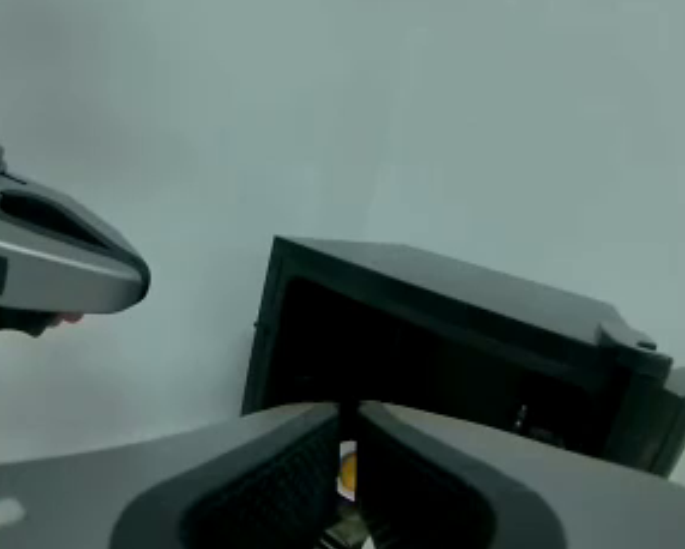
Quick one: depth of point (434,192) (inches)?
Close to 28.2 inches.

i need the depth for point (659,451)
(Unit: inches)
That's 6.4 inches.

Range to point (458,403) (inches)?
It's 23.7 inches away.

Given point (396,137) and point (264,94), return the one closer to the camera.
Pretty sure it's point (264,94).

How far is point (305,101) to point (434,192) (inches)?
12.9 inches

